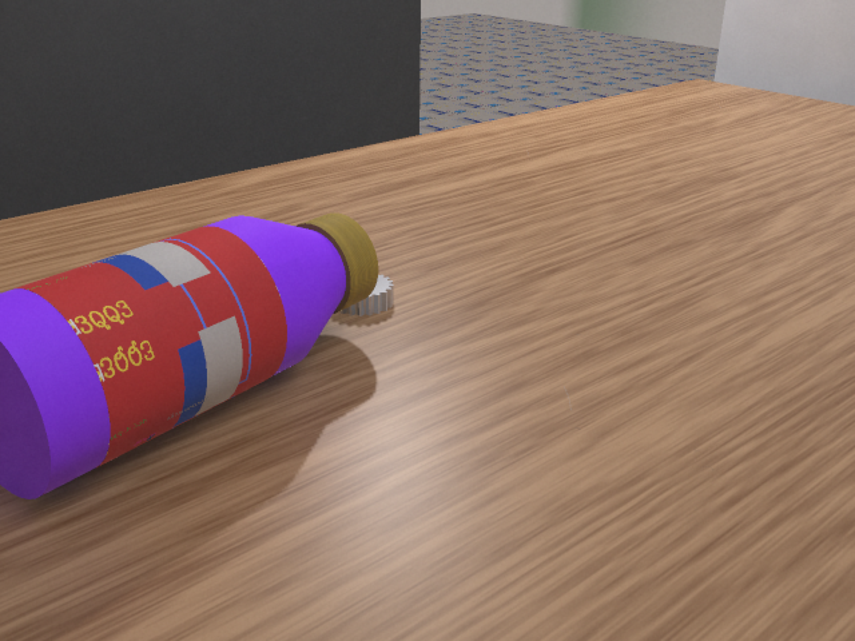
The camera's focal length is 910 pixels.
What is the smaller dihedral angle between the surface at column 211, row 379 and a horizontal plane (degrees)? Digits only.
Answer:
79
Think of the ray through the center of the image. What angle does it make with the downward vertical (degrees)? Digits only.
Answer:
65
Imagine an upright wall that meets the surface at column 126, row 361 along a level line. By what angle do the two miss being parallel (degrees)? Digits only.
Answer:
24
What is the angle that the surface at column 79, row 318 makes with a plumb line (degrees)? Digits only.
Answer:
57
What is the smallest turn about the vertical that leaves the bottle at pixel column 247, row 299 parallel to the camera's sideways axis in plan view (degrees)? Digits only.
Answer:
53
